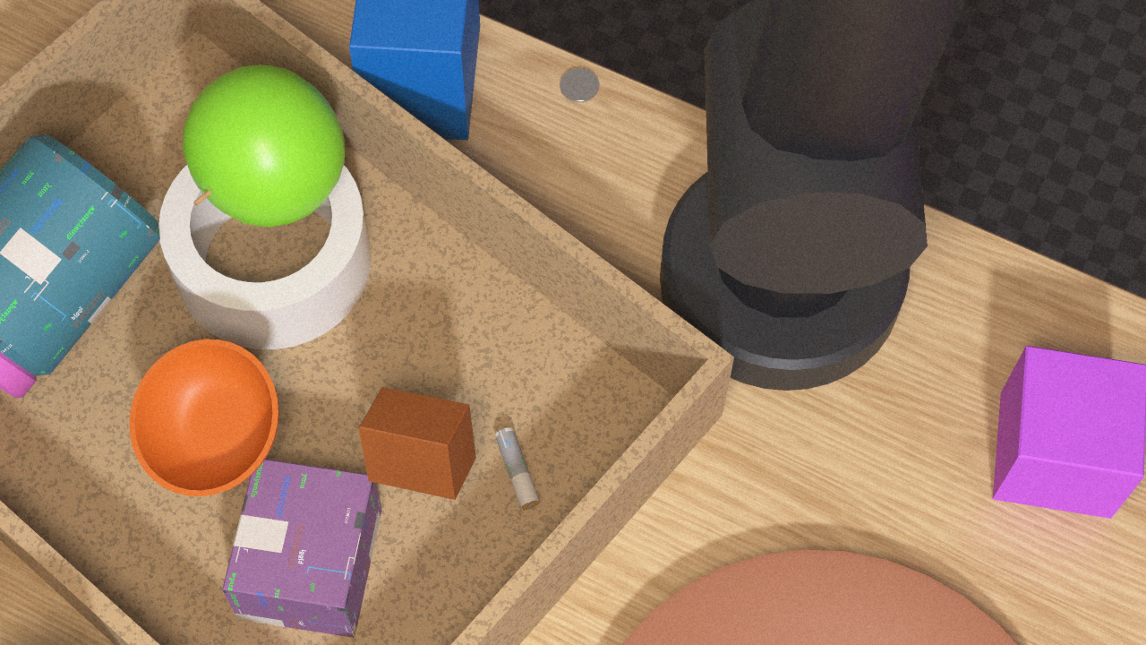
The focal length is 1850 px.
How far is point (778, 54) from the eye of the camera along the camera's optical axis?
800 mm

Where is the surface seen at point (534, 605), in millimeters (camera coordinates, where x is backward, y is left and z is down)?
(-913, 19, 139)

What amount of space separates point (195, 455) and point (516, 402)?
0.173 metres

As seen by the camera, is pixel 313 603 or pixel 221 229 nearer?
pixel 313 603

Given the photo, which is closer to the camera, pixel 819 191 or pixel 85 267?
pixel 819 191

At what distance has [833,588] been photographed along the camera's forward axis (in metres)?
0.942

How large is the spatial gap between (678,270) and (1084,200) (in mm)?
1206

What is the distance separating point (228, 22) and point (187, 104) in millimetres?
57

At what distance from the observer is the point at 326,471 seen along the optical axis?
0.923 meters

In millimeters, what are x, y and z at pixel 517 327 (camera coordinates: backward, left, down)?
(-1017, 31, 3)

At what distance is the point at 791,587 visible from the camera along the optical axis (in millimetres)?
941

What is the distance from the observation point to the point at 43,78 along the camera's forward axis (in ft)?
3.304

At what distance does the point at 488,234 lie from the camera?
101.4 centimetres

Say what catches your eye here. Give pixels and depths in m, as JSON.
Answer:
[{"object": "coin", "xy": [579, 85], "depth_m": 1.087}]

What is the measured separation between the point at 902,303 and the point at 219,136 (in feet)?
1.225

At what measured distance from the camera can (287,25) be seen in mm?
1016

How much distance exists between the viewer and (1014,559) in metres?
0.964

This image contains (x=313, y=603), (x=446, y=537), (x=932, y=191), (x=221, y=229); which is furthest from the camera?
(x=932, y=191)
